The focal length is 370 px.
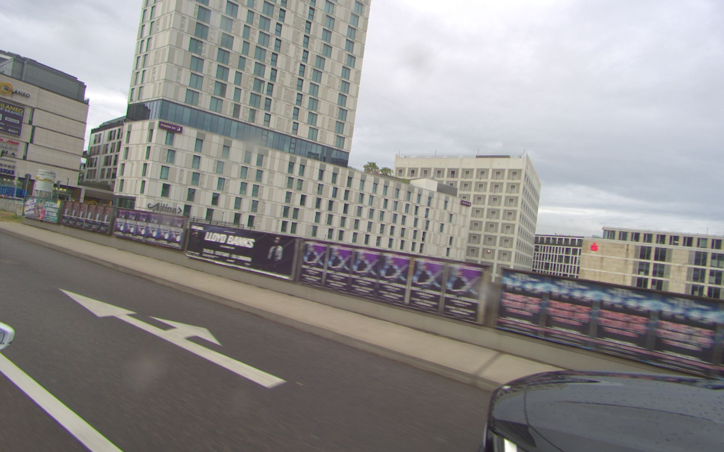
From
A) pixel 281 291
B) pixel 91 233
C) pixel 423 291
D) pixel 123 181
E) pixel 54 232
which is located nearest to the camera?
pixel 423 291

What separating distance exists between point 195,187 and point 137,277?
6395cm

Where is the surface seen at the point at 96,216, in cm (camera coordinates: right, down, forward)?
(-895, -63, 1247)

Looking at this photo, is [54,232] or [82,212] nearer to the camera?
[82,212]

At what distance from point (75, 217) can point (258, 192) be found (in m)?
60.2

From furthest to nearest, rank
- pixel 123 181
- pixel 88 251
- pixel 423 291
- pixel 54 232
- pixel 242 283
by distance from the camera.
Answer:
pixel 123 181 → pixel 54 232 → pixel 88 251 → pixel 242 283 → pixel 423 291

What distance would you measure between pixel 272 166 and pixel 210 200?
1317 cm

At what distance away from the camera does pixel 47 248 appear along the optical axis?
10.9m

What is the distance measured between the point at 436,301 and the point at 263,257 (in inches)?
161

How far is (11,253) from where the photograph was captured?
30.7 feet

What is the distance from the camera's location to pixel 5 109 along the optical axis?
217 ft

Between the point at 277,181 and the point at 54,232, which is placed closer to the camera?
the point at 54,232

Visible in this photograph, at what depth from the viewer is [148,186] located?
6270cm

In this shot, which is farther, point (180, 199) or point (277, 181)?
point (277, 181)

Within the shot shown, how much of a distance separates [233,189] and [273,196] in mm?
7563

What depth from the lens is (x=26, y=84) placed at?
68293mm

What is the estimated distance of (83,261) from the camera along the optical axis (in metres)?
9.59

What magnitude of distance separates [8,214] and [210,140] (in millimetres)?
47905

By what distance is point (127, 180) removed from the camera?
2635 inches

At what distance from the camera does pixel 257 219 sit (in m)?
72.3

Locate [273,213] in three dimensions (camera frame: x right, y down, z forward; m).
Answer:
(-17.91, -4.37, 73.77)

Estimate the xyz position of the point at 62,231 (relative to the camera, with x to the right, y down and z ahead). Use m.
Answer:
(-11.29, -0.15, 13.94)

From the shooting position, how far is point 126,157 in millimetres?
68620
